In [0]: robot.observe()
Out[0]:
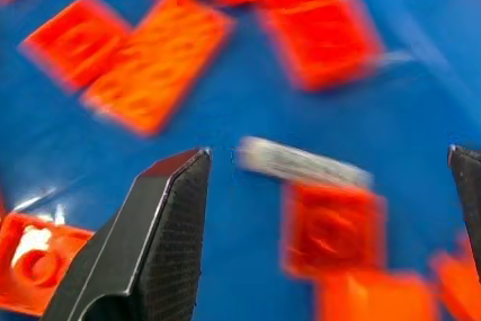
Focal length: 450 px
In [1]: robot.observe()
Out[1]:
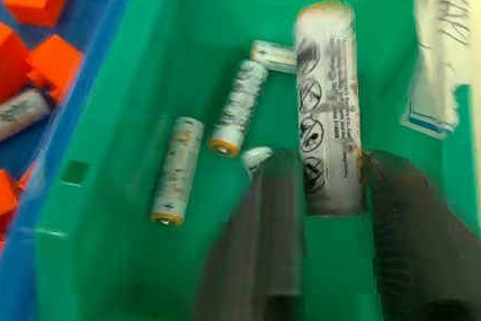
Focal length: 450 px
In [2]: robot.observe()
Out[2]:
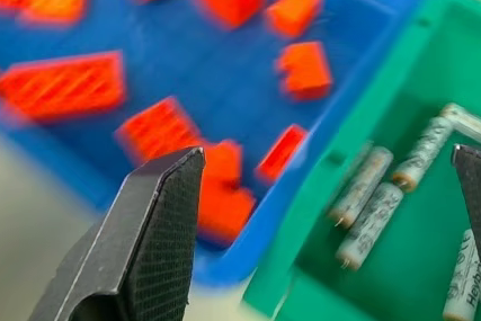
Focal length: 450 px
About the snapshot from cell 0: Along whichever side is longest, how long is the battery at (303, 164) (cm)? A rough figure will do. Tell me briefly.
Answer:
That's around 5 cm.
